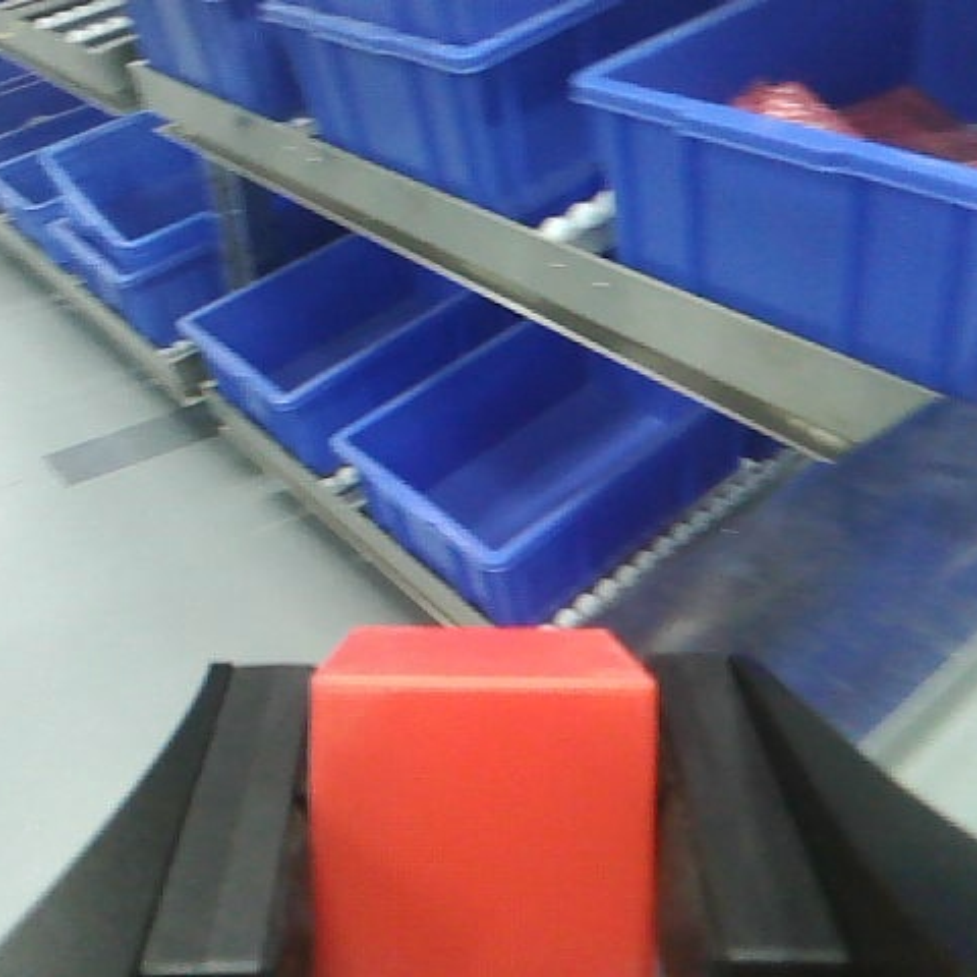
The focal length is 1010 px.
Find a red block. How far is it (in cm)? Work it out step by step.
Pixel: (485, 758)
Edge pixels: (310, 802), (654, 802)
Size in pixels = 654 - 310 = 344 px
Physical size ≈ 3.2 cm
Distance from the camera = focal length × physical size / size in pixels = 1010 × 3.2 / 344 = 9.4 cm
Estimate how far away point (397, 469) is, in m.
1.41
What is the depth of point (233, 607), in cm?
167.5
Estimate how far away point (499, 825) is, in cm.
9.4
